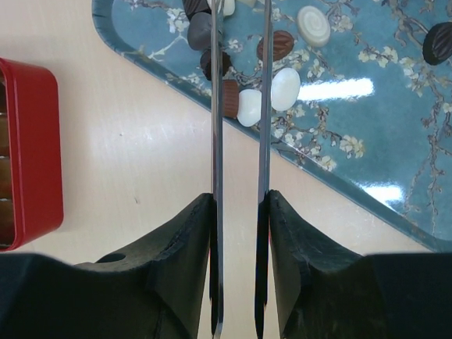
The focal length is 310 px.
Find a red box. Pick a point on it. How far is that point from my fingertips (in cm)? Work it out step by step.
Where the fingertips would meet: at (240, 199), depth ≈ 14.9 cm
Red box: at (30, 139), depth ≈ 29.2 cm
Forward = object depth - fingertip depth = 29.2 - 14.9 = 14.3 cm
Right of the fingertips ≈ -20.7 cm
Down from the fingertips ≈ -3.8 cm
Total distance = sqrt(forward^2 + right^2 + down^2) = sqrt(14.3^2 + (-20.7)^2 + (-3.8)^2) = 25.4 cm
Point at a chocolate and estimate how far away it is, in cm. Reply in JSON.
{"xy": [195, 2], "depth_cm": 28.3}
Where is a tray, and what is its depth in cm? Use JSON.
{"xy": [398, 131], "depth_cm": 29.1}
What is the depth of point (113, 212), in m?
0.337
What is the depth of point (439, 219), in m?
0.298
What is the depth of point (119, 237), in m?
0.339
